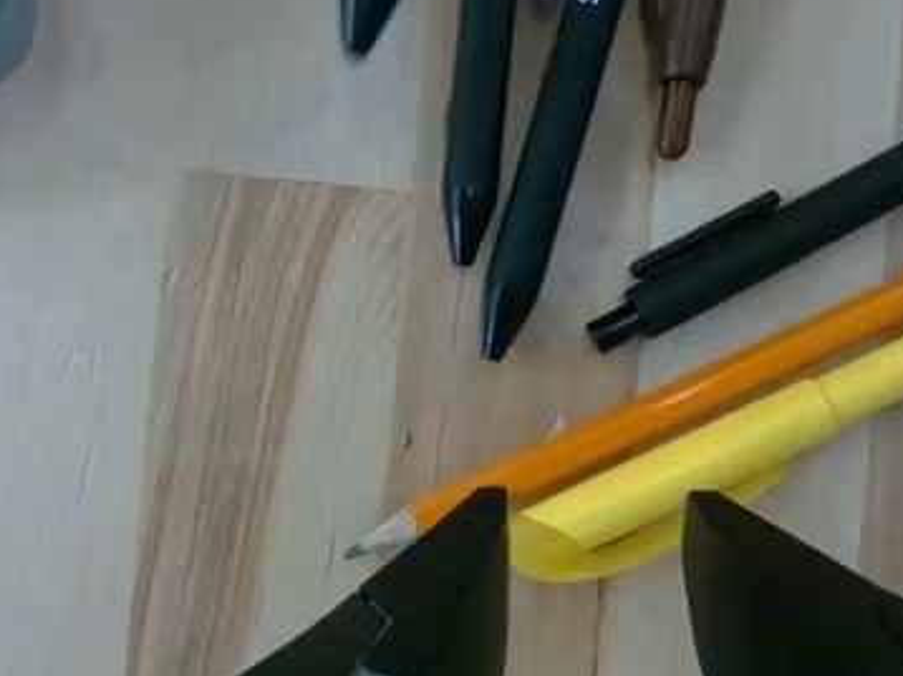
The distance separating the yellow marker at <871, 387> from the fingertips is 6.2 cm.
